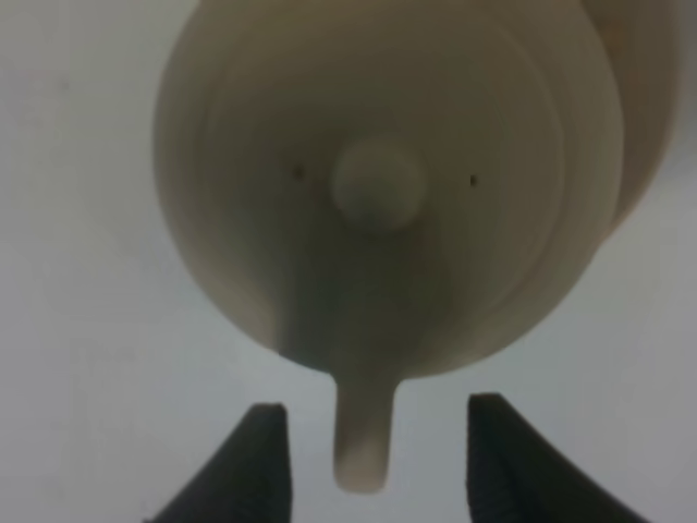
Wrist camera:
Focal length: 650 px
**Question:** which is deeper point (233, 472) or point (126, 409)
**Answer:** point (126, 409)

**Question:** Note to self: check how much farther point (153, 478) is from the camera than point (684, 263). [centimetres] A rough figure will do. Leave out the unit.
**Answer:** 5

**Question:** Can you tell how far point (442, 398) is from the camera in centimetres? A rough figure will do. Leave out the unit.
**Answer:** 20

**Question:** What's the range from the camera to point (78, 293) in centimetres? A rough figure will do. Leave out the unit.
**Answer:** 21

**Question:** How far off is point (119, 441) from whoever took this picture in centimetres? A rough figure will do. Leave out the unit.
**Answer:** 23

